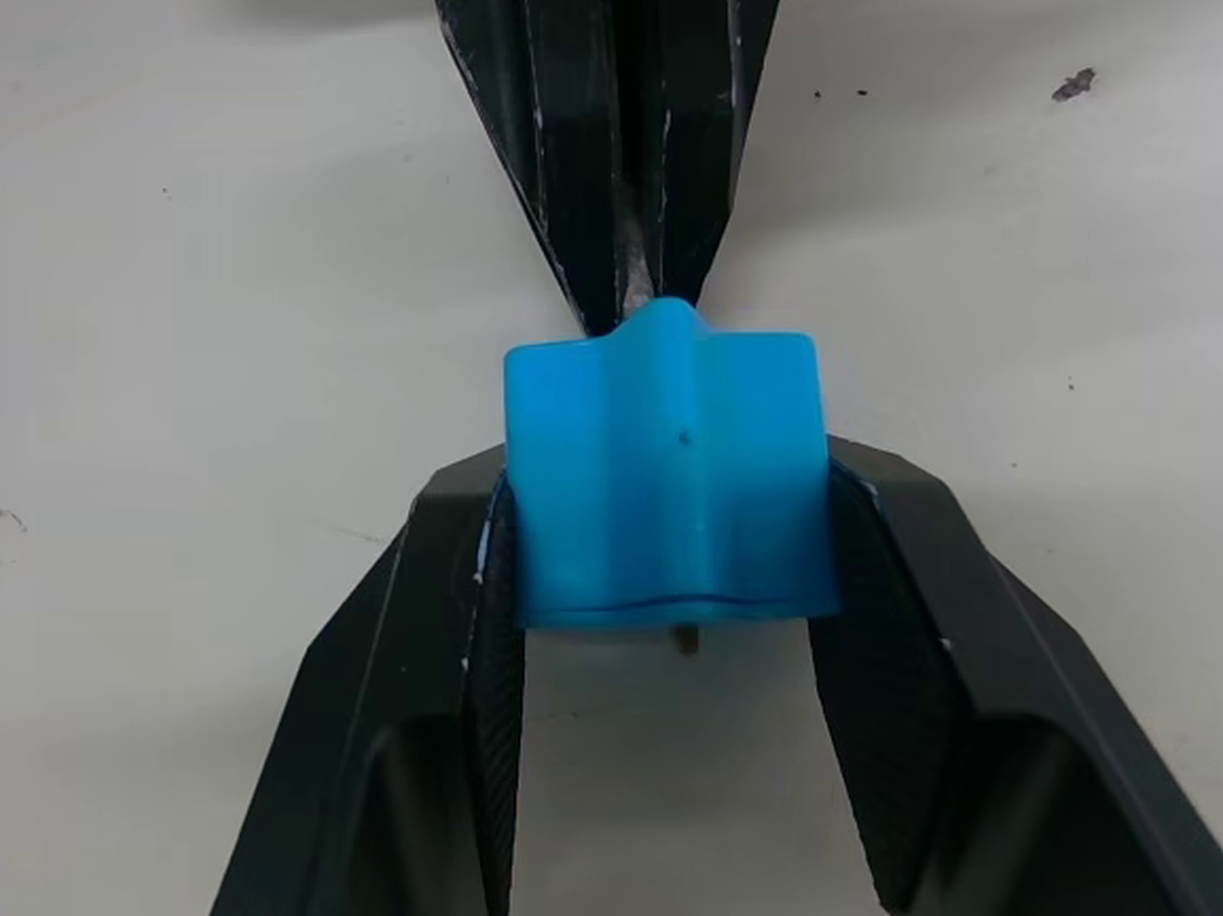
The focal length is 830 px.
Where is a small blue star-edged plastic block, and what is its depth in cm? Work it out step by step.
Position in the image: (665, 438)
Edge pixels: (658, 301), (678, 622)
Span in the image = √((678 - 658)² + (622 - 301)²) = 322 px
Actual span ≈ 3.0 cm
Depth = focal length × actual span / span in the image = 830 × 3.0 / 322 = 7.7 cm
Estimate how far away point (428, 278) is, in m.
0.111
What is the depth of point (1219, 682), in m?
0.088
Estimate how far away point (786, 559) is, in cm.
7.7
